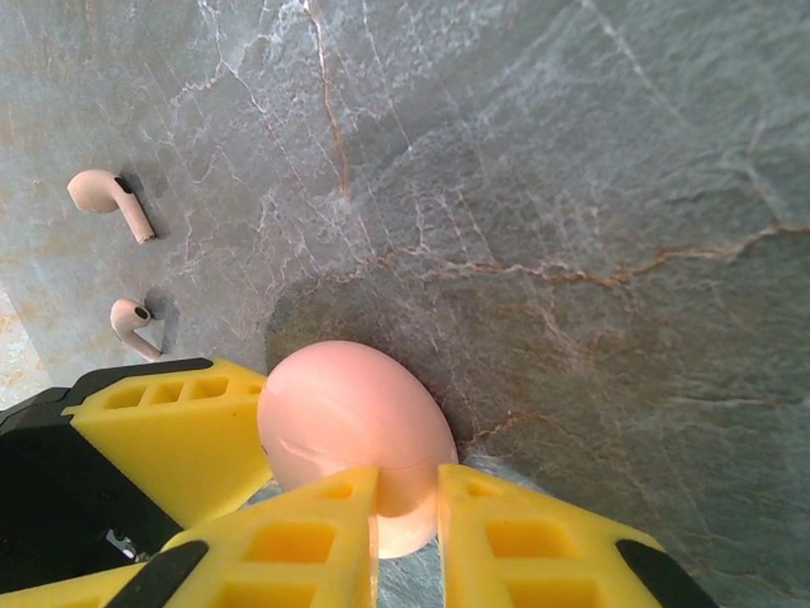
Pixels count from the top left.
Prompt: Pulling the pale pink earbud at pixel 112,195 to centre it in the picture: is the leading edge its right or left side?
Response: right

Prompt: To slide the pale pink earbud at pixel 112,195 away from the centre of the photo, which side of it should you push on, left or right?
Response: right

